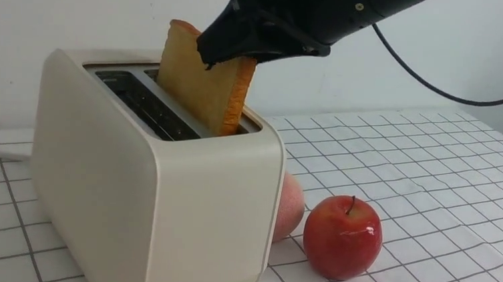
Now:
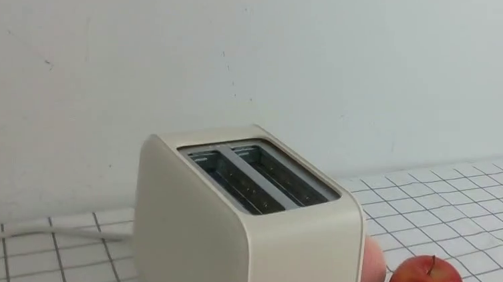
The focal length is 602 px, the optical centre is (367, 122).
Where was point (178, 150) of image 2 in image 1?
[85, 67]
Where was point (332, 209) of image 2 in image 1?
[251, 141]
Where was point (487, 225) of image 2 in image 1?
[409, 171]
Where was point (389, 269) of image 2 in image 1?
[308, 207]
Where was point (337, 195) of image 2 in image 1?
[258, 127]
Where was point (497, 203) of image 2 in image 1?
[420, 151]
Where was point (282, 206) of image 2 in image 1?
[197, 134]
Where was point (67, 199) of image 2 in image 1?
out of view
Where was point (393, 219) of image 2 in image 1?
[316, 160]
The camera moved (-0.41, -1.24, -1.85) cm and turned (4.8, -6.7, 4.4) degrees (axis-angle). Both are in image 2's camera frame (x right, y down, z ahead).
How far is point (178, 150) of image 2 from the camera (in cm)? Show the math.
Same point in image 1: (85, 67)
Lens distortion: small
With the camera's turn undone = (85, 67) rotated by (-4.8, 6.7, -4.4) degrees = (166, 137)
Parallax in y = 137 - 150 = -13 px
Pixels from centre = 137 - 122 = 15 px
Depth = (focal length · move down - pixels from centre · move ahead) / parallax = (602 · (-1.24) - 15 · (-1.85)) / (-13) = (-746.48 - (-27.75)) / (-13) = -718.73 / (-13) = 55.3 cm
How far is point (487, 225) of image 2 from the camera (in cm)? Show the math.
Same point in image 1: (409, 171)
Lens distortion: small
With the camera's turn undone = (409, 171) rotated by (-4.8, 6.7, -4.4) degrees = (487, 217)
Parallax in y = 217 - 225 = -8 px, too small to triangulate
Estimated depth ≈ 88.6 cm
